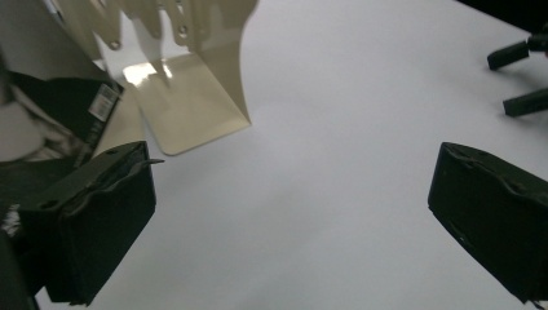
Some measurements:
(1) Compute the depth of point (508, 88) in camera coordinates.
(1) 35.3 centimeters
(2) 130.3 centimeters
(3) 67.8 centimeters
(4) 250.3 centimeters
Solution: (1) 35.3 centimeters
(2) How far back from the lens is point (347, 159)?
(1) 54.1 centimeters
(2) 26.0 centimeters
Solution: (2) 26.0 centimeters
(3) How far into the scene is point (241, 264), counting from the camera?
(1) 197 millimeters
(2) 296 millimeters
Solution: (1) 197 millimeters
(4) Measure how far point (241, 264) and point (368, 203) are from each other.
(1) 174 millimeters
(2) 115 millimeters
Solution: (2) 115 millimeters
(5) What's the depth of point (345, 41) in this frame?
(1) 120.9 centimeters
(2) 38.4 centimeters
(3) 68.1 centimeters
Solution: (2) 38.4 centimeters
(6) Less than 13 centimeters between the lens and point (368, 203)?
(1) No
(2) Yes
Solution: (1) No
